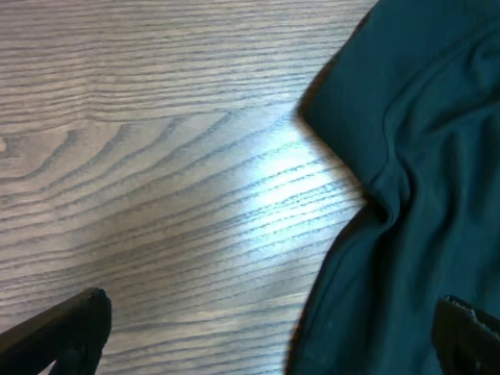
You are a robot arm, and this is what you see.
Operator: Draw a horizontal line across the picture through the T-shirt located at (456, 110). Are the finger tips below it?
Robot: yes
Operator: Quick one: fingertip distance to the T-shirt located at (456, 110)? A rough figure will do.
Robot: 21 cm
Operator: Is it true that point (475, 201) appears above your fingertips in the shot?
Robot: yes
